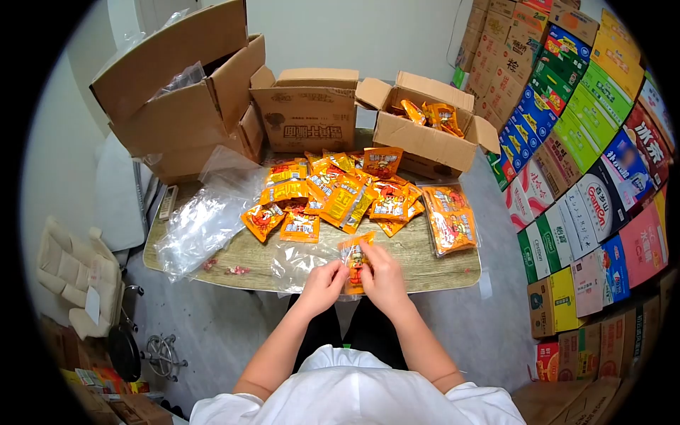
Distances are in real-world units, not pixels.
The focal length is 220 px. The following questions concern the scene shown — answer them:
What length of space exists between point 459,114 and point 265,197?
0.588 m

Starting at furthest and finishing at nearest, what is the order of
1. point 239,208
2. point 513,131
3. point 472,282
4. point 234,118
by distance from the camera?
point 513,131 → point 239,208 → point 472,282 → point 234,118

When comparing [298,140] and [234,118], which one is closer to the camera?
[234,118]

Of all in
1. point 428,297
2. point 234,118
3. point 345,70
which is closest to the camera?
point 234,118

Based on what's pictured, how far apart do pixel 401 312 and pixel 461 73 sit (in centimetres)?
262.8

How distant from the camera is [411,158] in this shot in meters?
0.596

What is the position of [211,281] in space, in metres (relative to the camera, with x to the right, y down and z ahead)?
(-0.348, 0.166, 0.444)

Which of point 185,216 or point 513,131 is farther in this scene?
point 513,131

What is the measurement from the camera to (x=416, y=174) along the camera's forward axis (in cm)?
60.0

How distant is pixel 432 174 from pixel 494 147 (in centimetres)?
19.7

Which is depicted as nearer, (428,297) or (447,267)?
(447,267)

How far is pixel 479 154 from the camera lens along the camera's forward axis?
1697 millimetres

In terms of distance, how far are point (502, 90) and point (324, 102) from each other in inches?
71.67

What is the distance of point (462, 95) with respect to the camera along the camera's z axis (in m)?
0.533

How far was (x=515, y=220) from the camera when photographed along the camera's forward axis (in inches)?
52.86

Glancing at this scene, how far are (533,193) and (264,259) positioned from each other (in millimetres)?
1680

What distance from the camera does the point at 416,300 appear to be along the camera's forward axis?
1.104 m

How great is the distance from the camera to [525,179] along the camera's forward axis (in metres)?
1.254

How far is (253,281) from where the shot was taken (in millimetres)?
451

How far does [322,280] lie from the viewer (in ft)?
1.194

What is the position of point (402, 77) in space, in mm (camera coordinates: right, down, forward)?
(157, -417, 557)

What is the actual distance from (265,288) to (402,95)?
0.635 m

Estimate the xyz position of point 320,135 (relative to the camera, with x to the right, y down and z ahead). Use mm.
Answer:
(-84, -218, 570)
